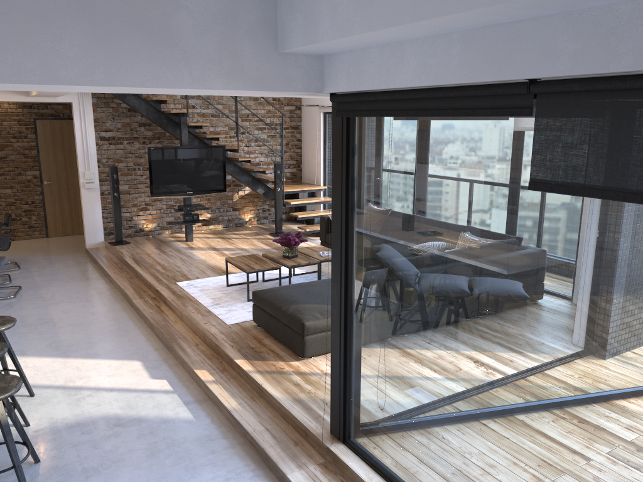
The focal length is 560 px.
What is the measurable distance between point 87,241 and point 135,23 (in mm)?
7199

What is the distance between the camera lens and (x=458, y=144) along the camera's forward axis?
233cm

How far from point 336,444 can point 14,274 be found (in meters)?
6.25

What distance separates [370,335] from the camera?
3.06 m

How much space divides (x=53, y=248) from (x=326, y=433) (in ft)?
24.6

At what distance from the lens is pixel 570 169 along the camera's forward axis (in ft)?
5.88

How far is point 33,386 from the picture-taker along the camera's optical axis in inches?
178

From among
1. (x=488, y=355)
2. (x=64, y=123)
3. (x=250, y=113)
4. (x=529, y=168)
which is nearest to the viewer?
(x=529, y=168)

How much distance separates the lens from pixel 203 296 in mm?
6152

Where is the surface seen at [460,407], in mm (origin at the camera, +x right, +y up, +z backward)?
(627, -713, -2509)

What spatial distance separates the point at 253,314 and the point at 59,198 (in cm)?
657

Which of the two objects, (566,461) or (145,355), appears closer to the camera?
(566,461)

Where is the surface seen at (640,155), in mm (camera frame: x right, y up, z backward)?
(916, 269, -1597)

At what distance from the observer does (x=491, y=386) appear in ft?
7.65

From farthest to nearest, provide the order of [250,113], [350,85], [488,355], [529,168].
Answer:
[250,113] > [350,85] > [488,355] > [529,168]

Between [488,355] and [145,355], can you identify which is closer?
[488,355]

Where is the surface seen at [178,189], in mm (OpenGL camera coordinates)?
(-2191, 912, -8503)

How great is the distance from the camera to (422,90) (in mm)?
2283

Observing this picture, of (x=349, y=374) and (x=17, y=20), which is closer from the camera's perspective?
(x=17, y=20)

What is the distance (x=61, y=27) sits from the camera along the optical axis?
2200 millimetres

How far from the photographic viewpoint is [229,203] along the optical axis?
9.99m

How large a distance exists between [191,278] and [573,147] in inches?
224

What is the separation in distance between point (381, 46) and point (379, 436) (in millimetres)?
2040
